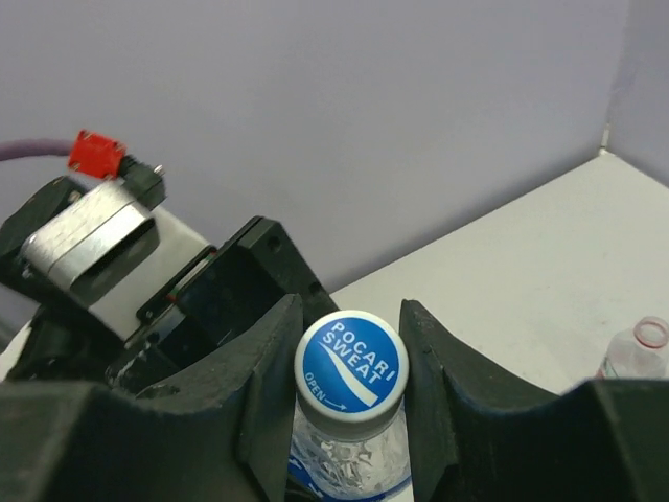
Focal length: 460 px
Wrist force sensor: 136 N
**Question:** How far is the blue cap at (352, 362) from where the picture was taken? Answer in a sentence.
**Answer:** The scene depth at the blue cap at (352, 362) is 11.5 cm.

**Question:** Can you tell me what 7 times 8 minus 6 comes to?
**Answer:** It comes to 50.

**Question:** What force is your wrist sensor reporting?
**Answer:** My wrist sensor is reporting 136 N.

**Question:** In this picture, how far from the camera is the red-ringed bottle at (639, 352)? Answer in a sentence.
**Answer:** From the lens, the red-ringed bottle at (639, 352) is about 47.1 cm away.

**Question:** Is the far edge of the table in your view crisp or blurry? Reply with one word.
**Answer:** Blurry

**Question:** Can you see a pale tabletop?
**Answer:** Yes, on the right.

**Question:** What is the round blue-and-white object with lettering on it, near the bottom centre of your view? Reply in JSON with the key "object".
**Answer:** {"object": "bottle cap"}

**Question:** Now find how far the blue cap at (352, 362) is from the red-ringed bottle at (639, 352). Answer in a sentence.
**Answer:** A string stretched from the red-ringed bottle at (639, 352) to the blue cap at (352, 362) would measure 49.0 cm.

